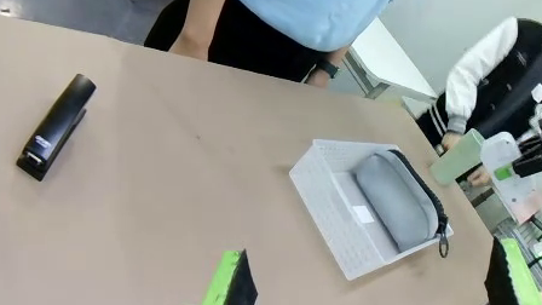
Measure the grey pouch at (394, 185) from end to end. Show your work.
Physical span ≈ 18.7 cm
Endpoints: (374, 153), (428, 240)
Span in pixels = √((428 − 374)² + (240 − 153)²) = 102 px
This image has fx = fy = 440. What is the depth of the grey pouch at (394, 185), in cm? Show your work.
Depth = focal length × physical span / span in pixels = 440 × 18.7 / 102 = 80.7 cm
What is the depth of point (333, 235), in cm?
61.9
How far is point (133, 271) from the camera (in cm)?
37.7
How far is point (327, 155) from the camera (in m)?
0.714
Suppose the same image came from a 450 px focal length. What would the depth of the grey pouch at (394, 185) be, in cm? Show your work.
Depth = focal length × physical span / span in pixels = 450 × 18.7 / 102 = 82.5 cm
